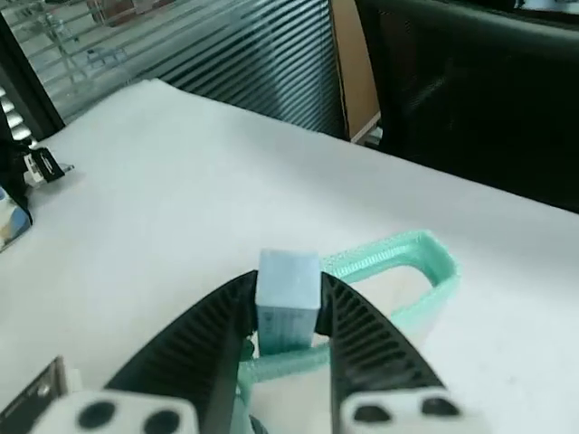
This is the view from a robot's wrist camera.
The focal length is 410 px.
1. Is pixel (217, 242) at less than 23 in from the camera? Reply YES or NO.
YES.
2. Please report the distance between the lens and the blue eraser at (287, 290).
4.8 in.
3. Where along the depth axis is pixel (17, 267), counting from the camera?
17.1 in.
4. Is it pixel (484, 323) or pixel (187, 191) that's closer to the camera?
Pixel (484, 323).
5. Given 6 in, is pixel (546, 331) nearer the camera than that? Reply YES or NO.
NO.
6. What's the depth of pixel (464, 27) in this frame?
14.1 in.
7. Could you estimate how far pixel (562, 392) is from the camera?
12.1 in.
